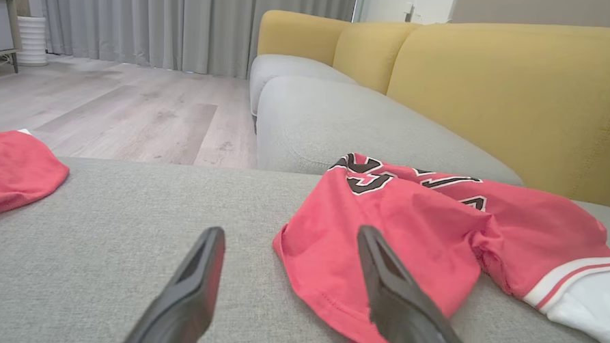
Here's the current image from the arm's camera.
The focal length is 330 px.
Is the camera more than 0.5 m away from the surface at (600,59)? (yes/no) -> Yes.
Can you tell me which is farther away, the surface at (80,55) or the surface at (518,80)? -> The surface at (80,55).
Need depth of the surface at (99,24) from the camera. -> 3.29 m.
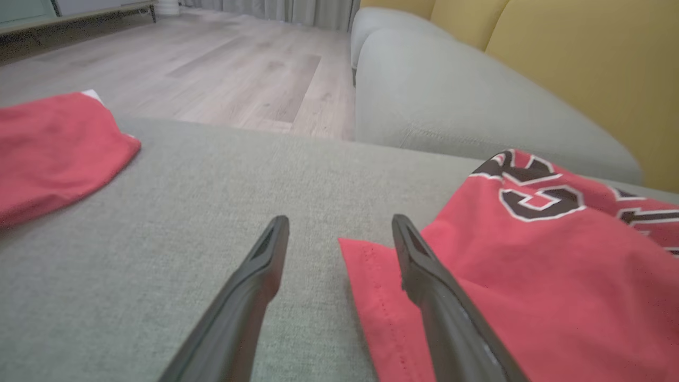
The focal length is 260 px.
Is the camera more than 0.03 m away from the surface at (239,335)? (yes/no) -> Yes.
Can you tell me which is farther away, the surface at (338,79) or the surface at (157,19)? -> The surface at (157,19).
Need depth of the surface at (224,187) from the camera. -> 0.20 m.
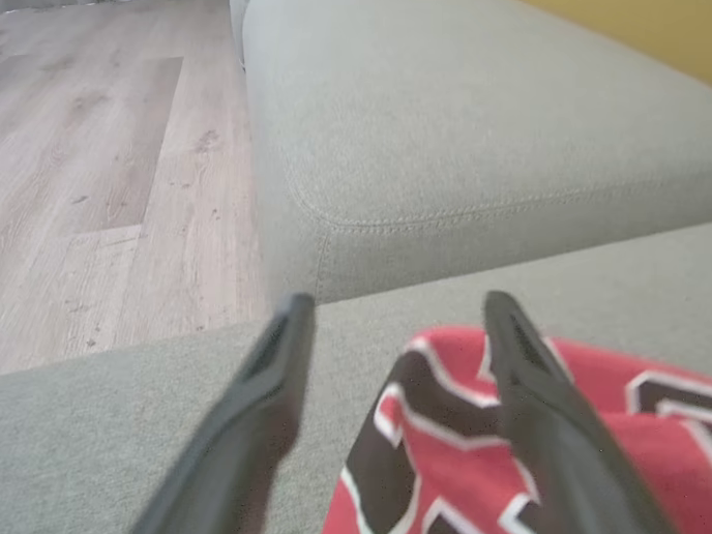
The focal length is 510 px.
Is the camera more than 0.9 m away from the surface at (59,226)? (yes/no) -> Yes.
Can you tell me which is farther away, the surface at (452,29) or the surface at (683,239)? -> The surface at (452,29).
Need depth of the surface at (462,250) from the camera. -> 0.42 m.
